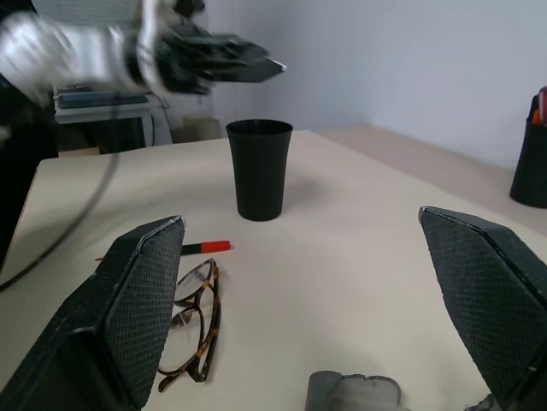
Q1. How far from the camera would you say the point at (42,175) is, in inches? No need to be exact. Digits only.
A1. 23

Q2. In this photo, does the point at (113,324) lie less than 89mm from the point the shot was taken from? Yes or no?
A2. yes

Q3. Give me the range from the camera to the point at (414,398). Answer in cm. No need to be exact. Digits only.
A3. 23

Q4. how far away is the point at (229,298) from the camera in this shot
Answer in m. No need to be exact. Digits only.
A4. 0.31

